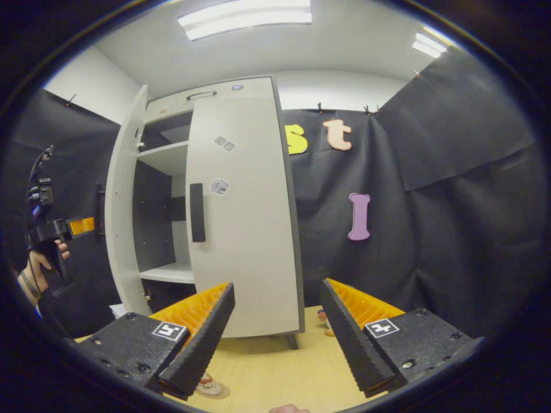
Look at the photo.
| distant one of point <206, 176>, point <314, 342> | Point <314, 342>. |
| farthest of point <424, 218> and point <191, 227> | Point <424, 218>. |
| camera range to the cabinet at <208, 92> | 48 centimeters. |
